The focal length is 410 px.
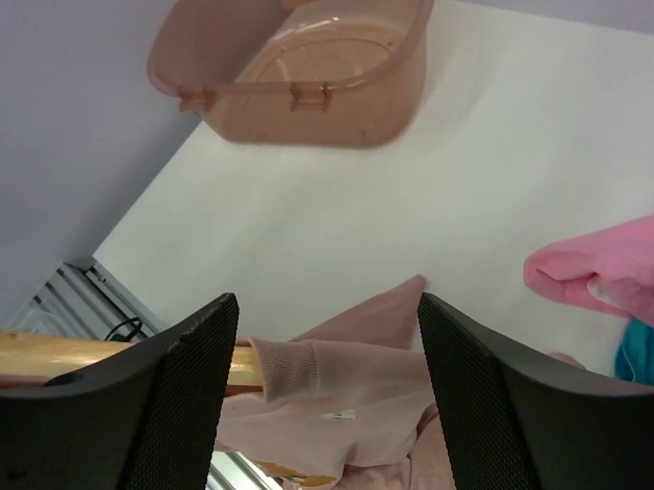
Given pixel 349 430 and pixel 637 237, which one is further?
pixel 637 237

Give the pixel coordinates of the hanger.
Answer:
(25, 356)

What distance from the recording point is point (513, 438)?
75 mm

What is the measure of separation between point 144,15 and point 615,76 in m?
0.687

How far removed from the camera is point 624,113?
0.508 meters

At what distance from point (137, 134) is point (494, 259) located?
2.026ft

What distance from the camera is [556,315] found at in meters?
0.442

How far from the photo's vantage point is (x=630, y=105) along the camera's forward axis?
51.0cm

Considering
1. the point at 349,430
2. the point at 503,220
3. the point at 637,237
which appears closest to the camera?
the point at 349,430

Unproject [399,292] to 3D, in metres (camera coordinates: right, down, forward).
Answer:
(0.090, 0.059, 0.505)

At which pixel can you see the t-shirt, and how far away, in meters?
(337,386), 0.177 meters

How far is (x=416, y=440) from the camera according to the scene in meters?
0.387

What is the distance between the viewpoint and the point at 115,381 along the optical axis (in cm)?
7.5

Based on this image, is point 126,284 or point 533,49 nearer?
point 533,49

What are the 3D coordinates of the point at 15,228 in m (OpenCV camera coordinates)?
(-0.486, -0.026, 0.633)

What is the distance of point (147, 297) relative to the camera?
0.635m

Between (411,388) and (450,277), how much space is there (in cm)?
32.4

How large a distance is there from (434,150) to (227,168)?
341 millimetres

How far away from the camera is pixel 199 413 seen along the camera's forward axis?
0.111m
